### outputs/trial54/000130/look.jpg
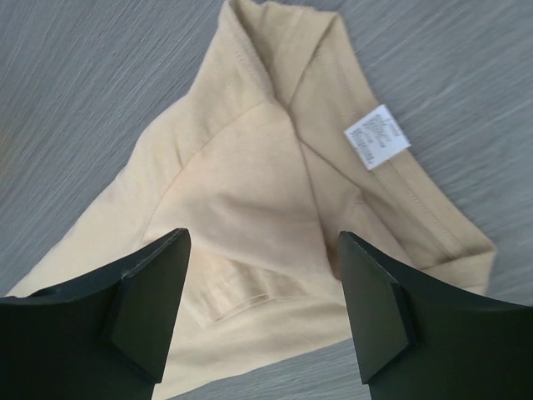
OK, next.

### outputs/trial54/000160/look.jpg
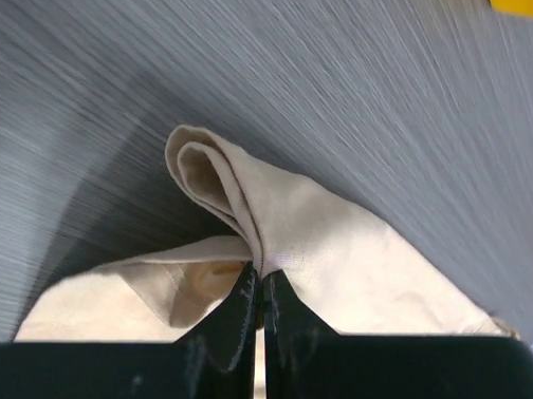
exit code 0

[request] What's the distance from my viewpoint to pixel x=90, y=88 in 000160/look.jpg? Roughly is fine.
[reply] Depth: 0.19 metres.
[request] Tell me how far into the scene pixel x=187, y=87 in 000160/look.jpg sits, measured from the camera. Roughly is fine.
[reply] Around 0.21 metres.
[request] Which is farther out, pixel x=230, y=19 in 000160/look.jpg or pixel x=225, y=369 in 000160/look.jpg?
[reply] Pixel x=230, y=19 in 000160/look.jpg.
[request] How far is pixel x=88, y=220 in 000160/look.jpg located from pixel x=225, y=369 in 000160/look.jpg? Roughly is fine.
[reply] About 0.19 metres apart.
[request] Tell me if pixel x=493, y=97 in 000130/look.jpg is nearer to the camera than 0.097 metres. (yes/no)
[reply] no
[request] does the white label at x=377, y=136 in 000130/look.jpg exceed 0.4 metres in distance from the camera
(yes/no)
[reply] no
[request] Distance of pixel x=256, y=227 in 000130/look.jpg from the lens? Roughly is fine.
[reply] 0.25 metres.
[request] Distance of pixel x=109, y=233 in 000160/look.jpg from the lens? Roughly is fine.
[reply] That's 0.22 metres.
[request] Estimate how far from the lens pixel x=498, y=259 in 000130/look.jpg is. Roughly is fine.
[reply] Depth: 0.19 metres.
